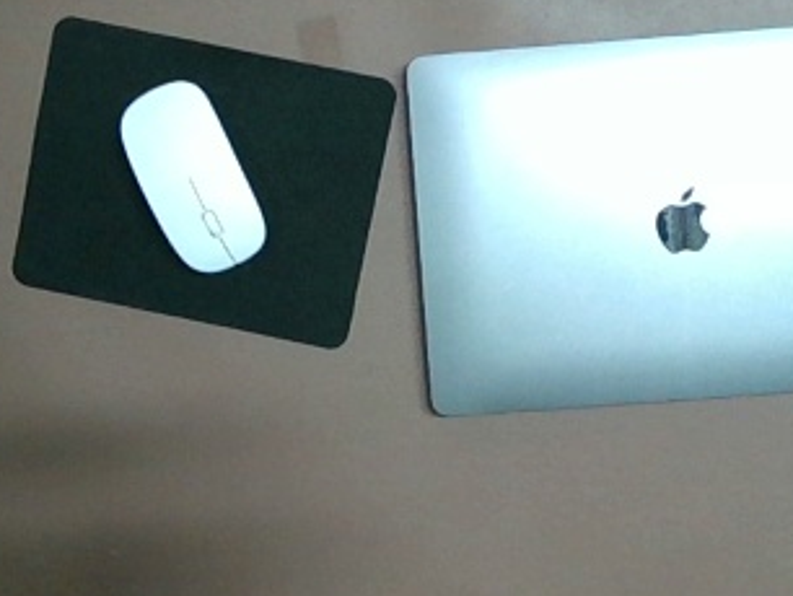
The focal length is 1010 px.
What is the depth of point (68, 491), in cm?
61.8
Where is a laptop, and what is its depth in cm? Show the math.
Location: (662, 218)
Endpoints: (668, 38), (696, 397)
Size in pixels = √((696 - 668)² + (397 - 38)²) = 360 px
Physical size ≈ 20.9 cm
Distance = focal length · physical size / size in pixels = 1010 · 20.9 / 360 = 58.6 cm
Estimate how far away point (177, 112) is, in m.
0.58
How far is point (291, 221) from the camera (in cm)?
59.7
